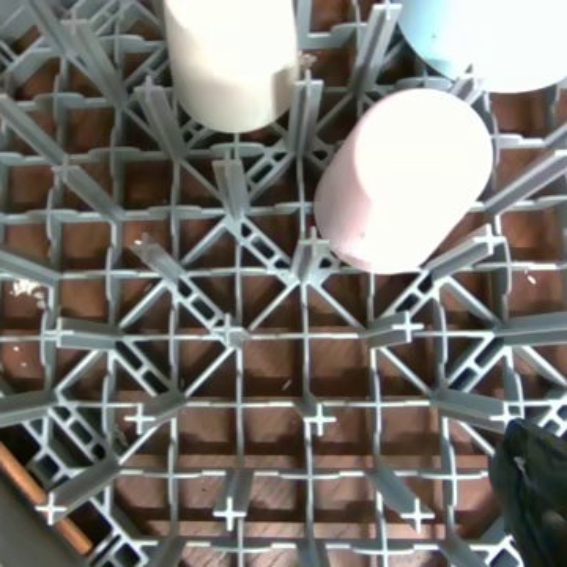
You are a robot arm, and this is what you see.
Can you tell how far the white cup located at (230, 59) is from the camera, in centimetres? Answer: Roughly 23.9 centimetres.
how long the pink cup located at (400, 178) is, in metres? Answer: Probably 0.092 metres.
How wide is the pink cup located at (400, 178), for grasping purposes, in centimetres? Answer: It measures about 5.9 centimetres.
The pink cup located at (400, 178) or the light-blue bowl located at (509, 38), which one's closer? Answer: The pink cup, by the look of it.
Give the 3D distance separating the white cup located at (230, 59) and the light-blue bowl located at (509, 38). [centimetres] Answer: roughly 13.5 centimetres
